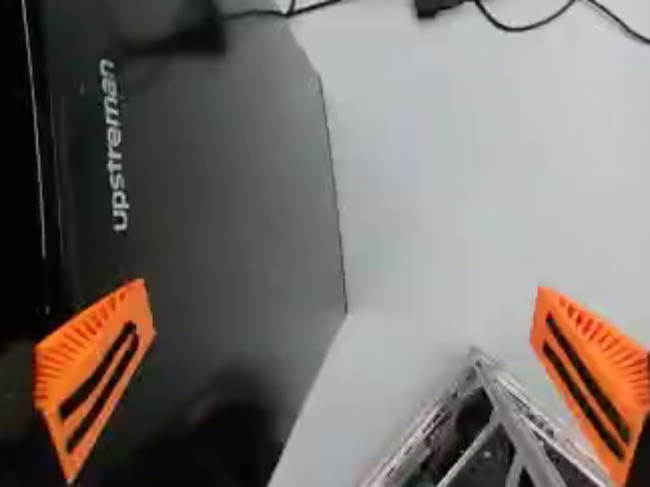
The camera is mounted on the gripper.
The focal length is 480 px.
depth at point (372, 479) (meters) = 0.89
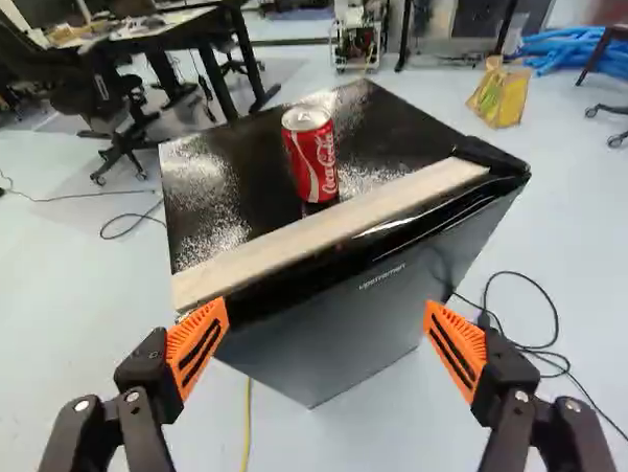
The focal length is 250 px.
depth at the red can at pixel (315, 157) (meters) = 0.29
